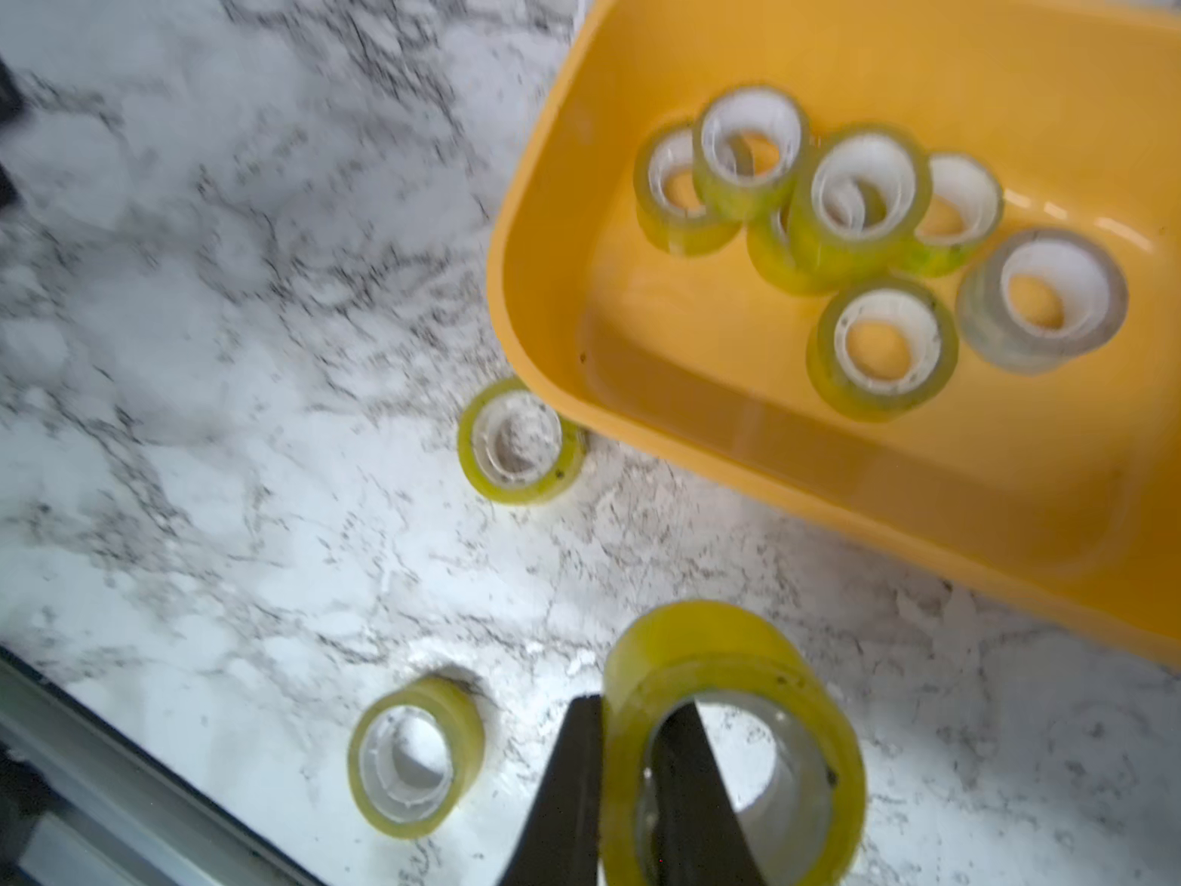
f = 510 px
If the camera swivels sideways, in which direction, left or right, does the shallow yellow-orange plastic storage tub at (1141, 492) get centred before it is lost?
right
In the picture, is moving to the tape roll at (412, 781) from the centre a move towards or away from the right edge?
away from
